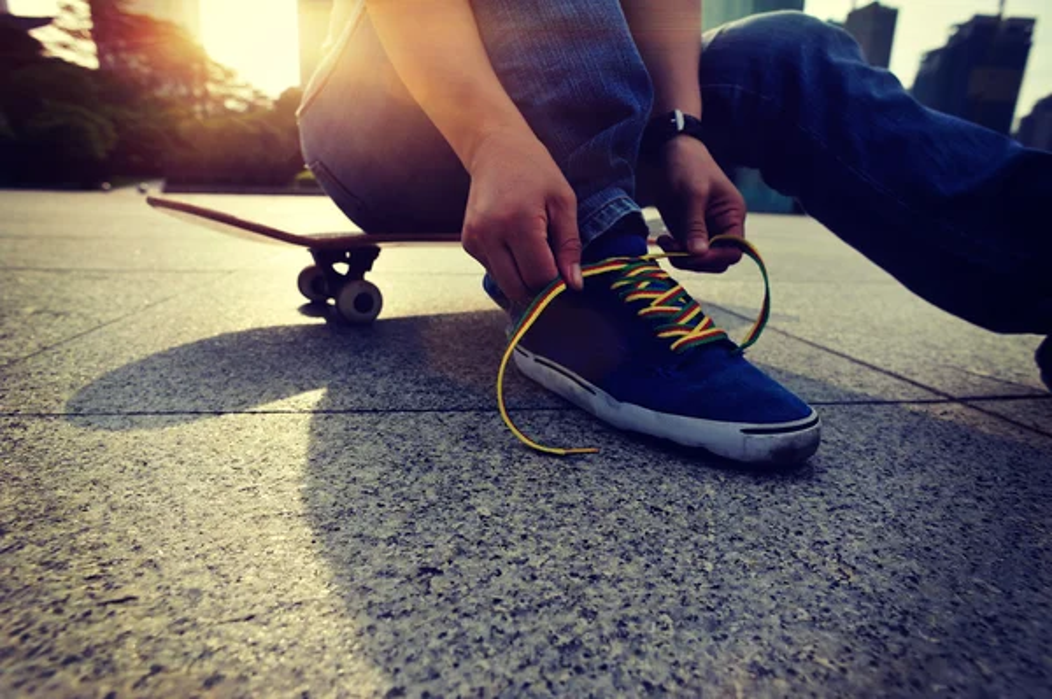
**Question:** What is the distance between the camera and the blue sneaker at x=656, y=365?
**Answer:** The estimated depth of the blue sneaker at x=656, y=365 from the camera is 56.3 centimeters.

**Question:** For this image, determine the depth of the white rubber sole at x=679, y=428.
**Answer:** The camera is separated from the white rubber sole at x=679, y=428 by 53.3 centimeters.

